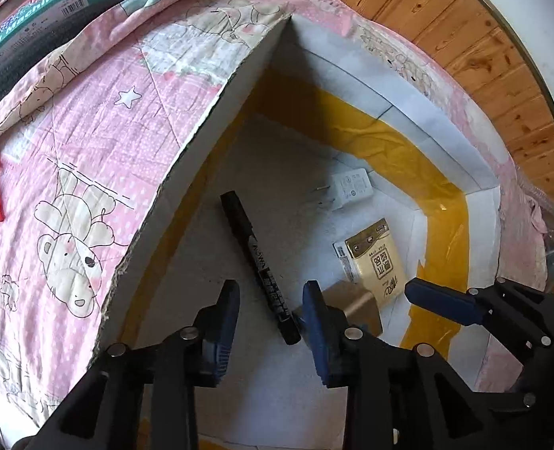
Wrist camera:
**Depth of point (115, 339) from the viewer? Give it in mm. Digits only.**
75

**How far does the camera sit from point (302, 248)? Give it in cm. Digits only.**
21.2

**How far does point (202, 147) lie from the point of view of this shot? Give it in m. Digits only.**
0.097

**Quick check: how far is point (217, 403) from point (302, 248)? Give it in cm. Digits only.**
16.1

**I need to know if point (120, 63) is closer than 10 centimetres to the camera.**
Nope.

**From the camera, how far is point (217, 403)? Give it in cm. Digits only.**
16.9

